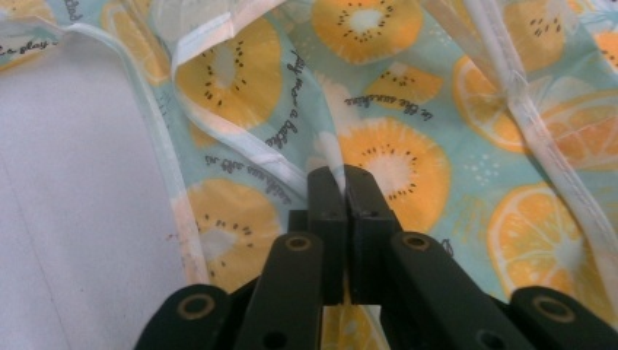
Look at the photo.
Operator: Which is the more faraway one, the surface at (535, 250) or the bag at (408, 110)?
Robot: bag at (408, 110)
Operator: Range to the surface at (470, 314)? Give it in cm. Round it. Digits only.
Robot: 5
Operator: What's the depth to the surface at (107, 261)? Give it in cm. Round it. Digits only.
Robot: 11
Operator: What distance separates the bag at (408, 110) from the surface at (137, 99)? Give it in cm. Round it. Digits only.
Robot: 10
Operator: What is the depth value of the surface at (426, 165)? Give it in cm. Round it. Digits only.
Robot: 10
